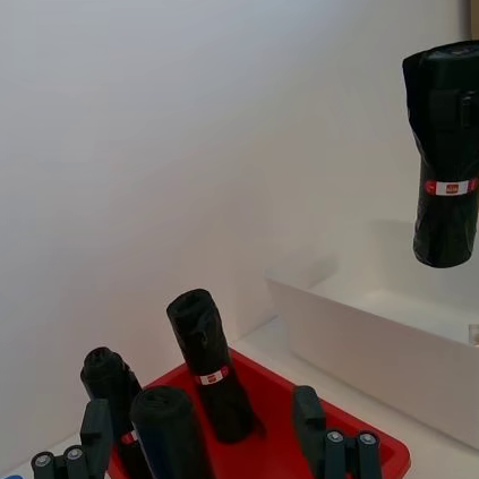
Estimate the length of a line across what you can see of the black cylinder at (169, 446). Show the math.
Actual span ≈ 3.8 cm
Endpoints: (144, 455), (202, 436)
Span in the image = √((202 - 144)² + (455 - 436)²) = 61 px
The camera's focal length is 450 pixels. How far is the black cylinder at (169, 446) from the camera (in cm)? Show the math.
Depth = focal length × actual span / span in the image = 450 × 3.8 / 61 = 28.0 cm
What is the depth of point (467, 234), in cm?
32.7
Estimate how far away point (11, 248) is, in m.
0.47
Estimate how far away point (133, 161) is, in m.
0.52
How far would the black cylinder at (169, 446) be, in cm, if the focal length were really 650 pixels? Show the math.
Depth = focal length × actual span / span in the image = 650 × 3.8 / 61 = 40.5 cm
